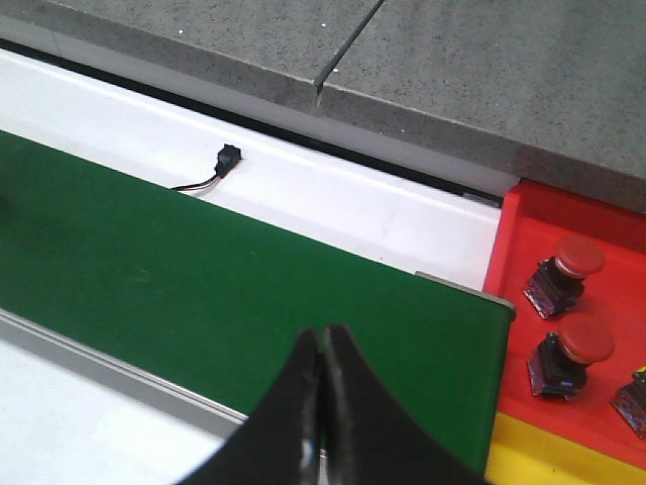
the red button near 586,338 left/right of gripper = right
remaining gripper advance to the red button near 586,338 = 20.2cm
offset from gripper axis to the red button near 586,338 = right by 18.0cm / down by 12.1cm
